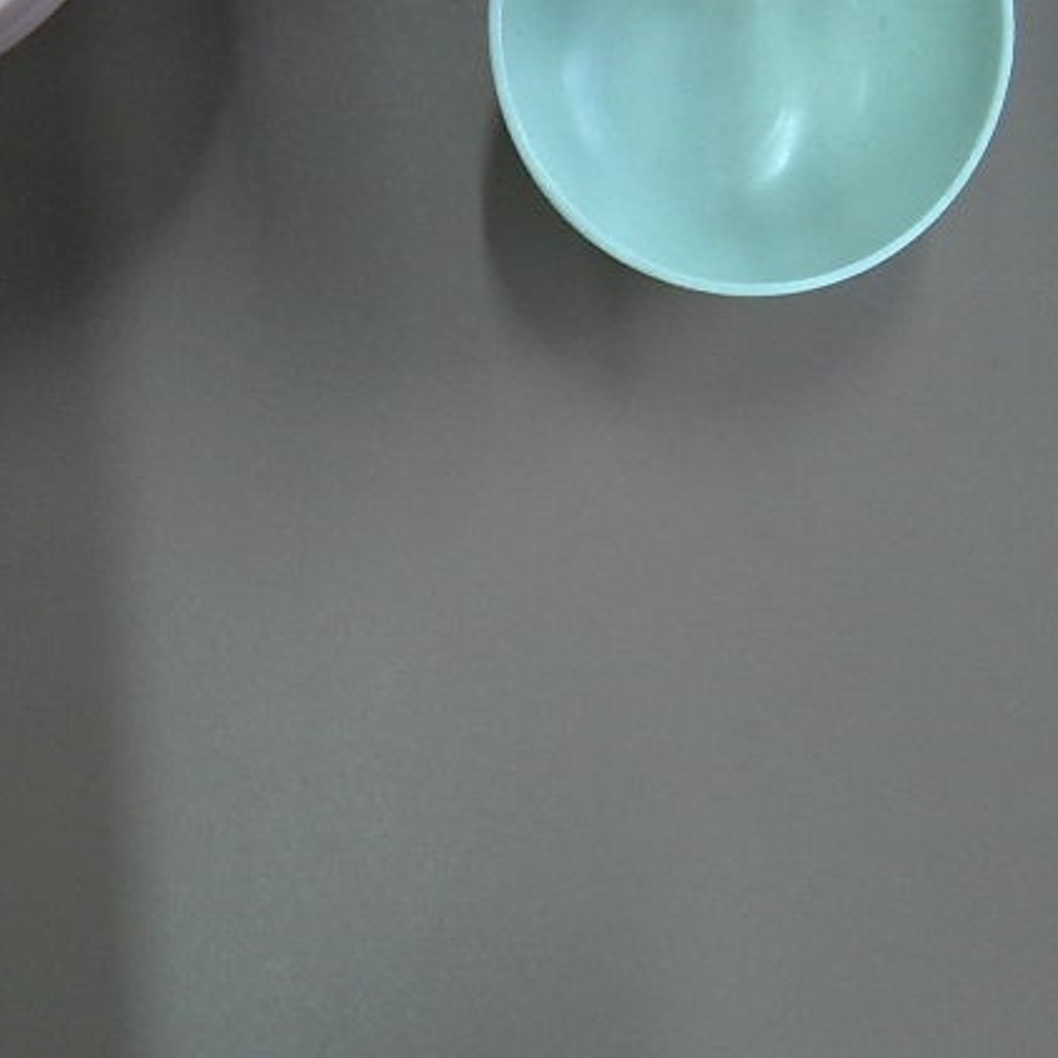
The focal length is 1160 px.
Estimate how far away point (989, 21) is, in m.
0.303
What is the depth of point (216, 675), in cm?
34.7
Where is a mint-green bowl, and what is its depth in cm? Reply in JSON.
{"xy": [753, 66], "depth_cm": 34.4}
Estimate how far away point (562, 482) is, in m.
0.352
